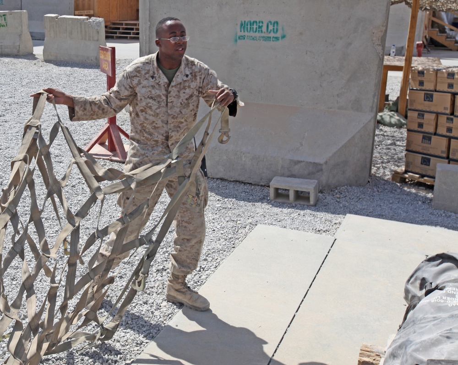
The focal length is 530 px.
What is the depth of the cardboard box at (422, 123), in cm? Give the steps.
Endpoints: (406, 120), (436, 124)
Actual size: about 36.4 cm
Apparent size = sqrt((436 - 406)^2 + (124 - 120)^2) = 30 px
Depth = focal length * actual size / apparent size = 530 * 36.4 / 30 = 643.1 cm
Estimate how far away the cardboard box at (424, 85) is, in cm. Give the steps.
Endpoints: (409, 83), (435, 85)
Actual size: about 31.1 cm
Apparent size = sqrt((435 - 409)^2 + (85 - 83)^2) = 26 px
Depth = focal length * actual size / apparent size = 530 * 31.1 / 26 = 634.0 cm
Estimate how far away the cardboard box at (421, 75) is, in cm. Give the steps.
Endpoints: (409, 76), (436, 76)
Actual size: about 31.7 cm
Apparent size = 436 - 409 = 27 px
Depth = focal length * actual size / apparent size = 530 * 31.7 / 27 = 622.3 cm
